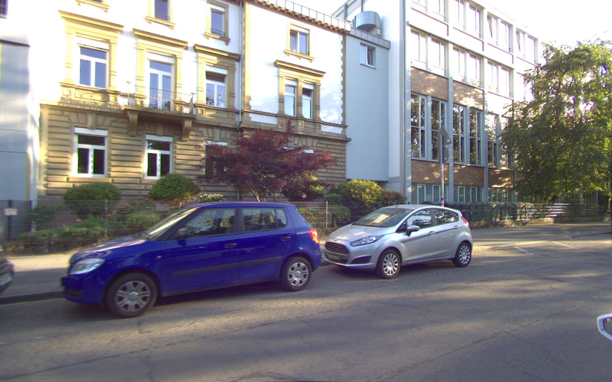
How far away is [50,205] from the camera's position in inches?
409

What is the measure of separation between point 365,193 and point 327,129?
22.8 feet

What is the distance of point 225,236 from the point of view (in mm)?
4786

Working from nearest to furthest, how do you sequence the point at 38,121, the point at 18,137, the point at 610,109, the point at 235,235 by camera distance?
the point at 235,235, the point at 18,137, the point at 38,121, the point at 610,109

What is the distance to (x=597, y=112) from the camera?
72.2 feet

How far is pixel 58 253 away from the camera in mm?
8111

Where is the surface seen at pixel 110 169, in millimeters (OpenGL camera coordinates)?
(-8894, 1037, -14097)

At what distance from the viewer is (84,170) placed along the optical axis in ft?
45.9

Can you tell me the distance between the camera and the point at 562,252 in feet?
30.9

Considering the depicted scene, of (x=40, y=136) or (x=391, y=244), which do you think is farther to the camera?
(x=40, y=136)

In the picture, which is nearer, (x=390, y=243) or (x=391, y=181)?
(x=390, y=243)

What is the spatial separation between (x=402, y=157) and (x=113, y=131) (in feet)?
54.6

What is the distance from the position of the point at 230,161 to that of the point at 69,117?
770 cm

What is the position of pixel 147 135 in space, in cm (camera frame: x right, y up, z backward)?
(-764, 266, -1493)

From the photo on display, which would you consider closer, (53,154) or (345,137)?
(53,154)

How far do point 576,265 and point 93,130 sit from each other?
17555 millimetres

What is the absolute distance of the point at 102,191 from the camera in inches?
457

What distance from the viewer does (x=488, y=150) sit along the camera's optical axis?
27.1 m

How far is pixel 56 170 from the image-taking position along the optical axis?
13090 mm

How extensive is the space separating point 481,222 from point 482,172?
29.6 feet

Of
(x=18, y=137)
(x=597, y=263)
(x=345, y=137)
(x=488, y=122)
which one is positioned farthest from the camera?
(x=488, y=122)

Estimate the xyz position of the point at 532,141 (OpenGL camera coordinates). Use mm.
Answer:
(15762, 3500, -22030)

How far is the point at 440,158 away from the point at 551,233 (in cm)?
807
